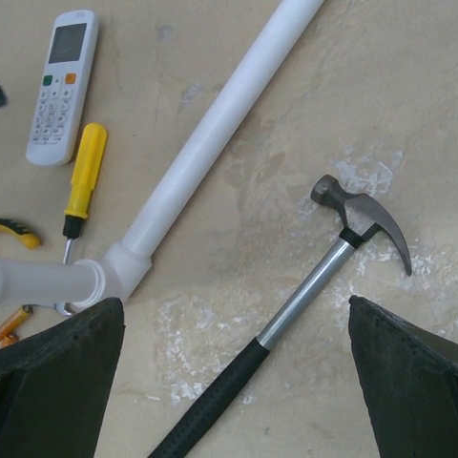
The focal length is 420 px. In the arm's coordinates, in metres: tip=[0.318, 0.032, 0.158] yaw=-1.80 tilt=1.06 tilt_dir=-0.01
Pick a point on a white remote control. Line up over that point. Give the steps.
White remote control: at (72, 45)
Where the gripper would land: (313, 314)
Error right in the image ≈ -0.197 m
Error up in the image ≈ 0.231 m
Image right, in the arm's axes = (cos(yaw), sin(yaw)) = (cos(-1.80), sin(-1.80)) = (-0.227, -0.974)
Image up, in the arm's axes = (-sin(yaw), cos(yaw)) = (0.974, -0.227)
Move = error right × image right + error up × image up = -0.197 × (-0.227, -0.974) + 0.231 × (0.974, -0.227) = (0.270, 0.139) m
Target = tip + move = (0.318, 0.032) + (0.270, 0.139) = (0.588, 0.171) m
Distance to move = √(0.270² + 0.139²) = 0.304 m
Lined up before moving (within 0.02 m)? 0.304 ≥ 0.02, so no
